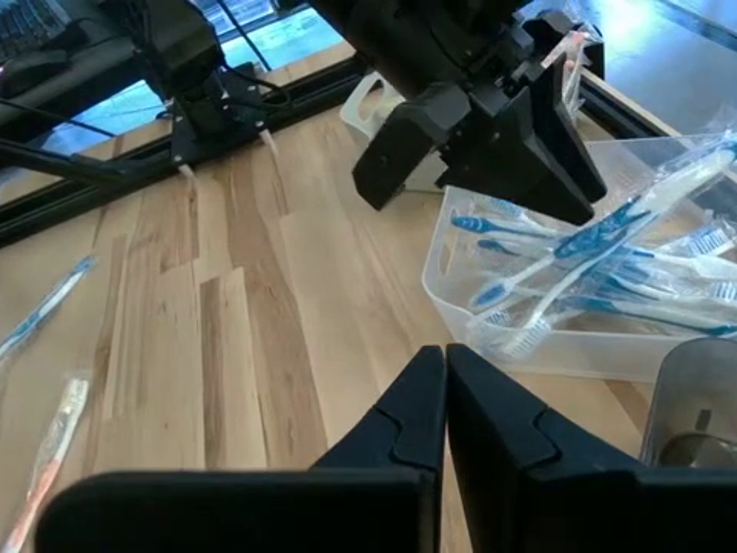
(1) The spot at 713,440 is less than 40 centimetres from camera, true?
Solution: Yes
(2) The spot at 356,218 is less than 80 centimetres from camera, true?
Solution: Yes
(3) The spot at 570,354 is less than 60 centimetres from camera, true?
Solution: Yes
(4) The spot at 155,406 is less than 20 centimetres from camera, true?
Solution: No
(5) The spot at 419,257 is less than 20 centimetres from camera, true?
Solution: No
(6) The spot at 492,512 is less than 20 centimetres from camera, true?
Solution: Yes
